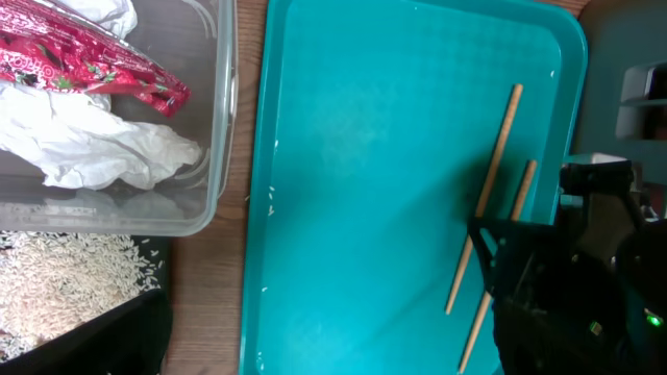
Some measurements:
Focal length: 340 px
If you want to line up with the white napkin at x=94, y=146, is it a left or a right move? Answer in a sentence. The white napkin at x=94, y=146 lies to the gripper's left.
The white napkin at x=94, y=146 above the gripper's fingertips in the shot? Yes.
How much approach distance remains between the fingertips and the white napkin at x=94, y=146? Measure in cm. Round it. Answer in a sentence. The white napkin at x=94, y=146 lies ahead of the gripper tips, along the gripper axis, by 16cm.
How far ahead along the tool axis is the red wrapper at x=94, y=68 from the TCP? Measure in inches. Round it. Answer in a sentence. In the pointing direction, the distance still to close between the jaws and the red wrapper at x=94, y=68 is 6in.
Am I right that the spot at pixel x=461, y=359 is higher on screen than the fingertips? No.
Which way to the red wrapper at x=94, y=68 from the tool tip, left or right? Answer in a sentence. Relative to the end effector, the red wrapper at x=94, y=68 falls on the left.
